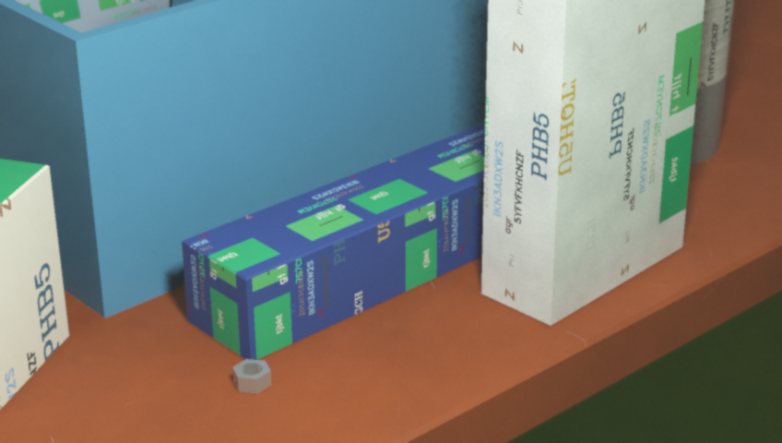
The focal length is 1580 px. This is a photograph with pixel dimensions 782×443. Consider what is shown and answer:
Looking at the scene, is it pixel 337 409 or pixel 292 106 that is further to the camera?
pixel 292 106

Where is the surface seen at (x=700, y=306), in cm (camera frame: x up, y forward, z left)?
(-3.6, 67.2, -13.1)

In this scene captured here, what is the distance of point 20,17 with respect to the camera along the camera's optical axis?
61.5 centimetres

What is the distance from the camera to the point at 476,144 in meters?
0.70

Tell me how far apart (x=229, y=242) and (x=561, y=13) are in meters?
0.16

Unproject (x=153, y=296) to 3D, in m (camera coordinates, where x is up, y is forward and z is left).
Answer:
(-0.031, 0.658, 0.099)

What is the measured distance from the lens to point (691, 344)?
1.41 meters

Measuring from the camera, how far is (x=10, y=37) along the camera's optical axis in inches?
24.70

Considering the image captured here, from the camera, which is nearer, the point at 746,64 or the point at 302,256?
the point at 302,256

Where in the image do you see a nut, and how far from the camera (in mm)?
[252, 376], 593 mm

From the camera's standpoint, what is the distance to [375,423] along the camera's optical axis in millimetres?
577

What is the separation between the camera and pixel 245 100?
0.65 metres

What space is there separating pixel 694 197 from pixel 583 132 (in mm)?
148

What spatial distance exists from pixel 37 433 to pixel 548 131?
22.0 cm

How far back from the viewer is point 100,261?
0.63m

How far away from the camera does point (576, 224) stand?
0.62 m

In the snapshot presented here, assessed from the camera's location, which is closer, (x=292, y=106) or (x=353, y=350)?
(x=353, y=350)

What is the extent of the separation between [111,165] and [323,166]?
0.11 m
